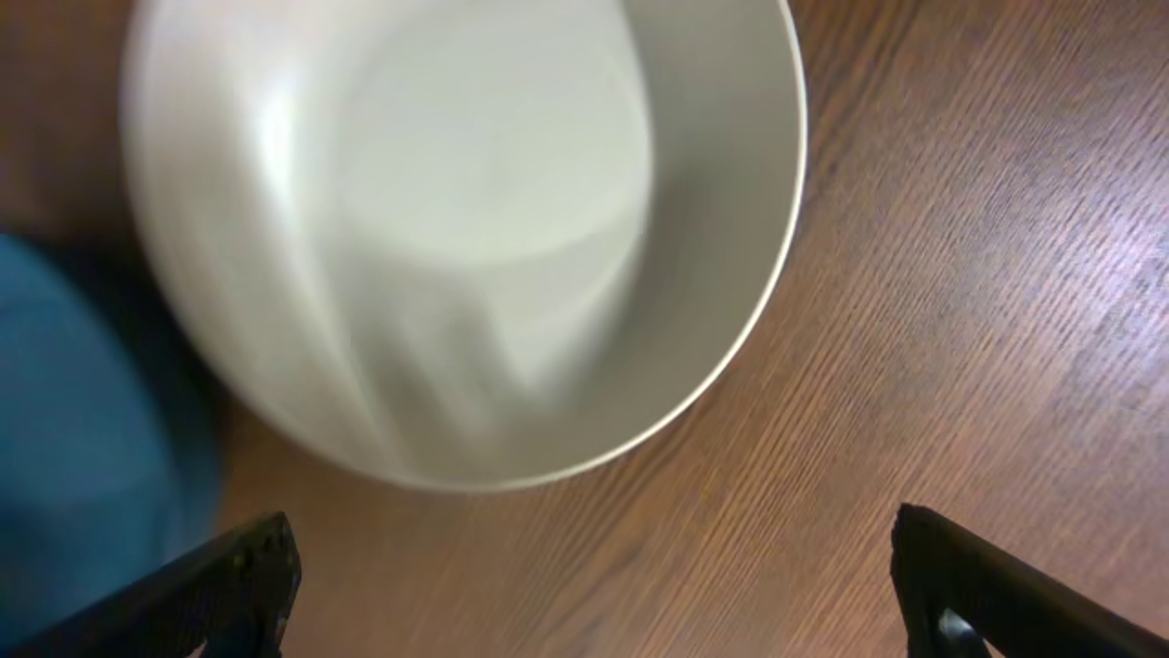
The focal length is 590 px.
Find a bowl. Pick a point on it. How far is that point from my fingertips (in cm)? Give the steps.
Where the fingertips would meet: pixel (577, 544), depth ≈ 9.5 cm
Bowl: pixel (464, 191), depth ≈ 22.3 cm
Ahead = object depth − fingertip depth = 22.3 − 9.5 = 12.8 cm
Right of the fingertips ≈ -4.3 cm
Down from the fingertips ≈ -8.6 cm
Distance = √(ahead² + right² + down²) = √(12.8² + (-4.3)² + (-8.6)²) = 16.0 cm
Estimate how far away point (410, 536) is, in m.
0.251
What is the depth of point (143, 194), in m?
0.199
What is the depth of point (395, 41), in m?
0.218
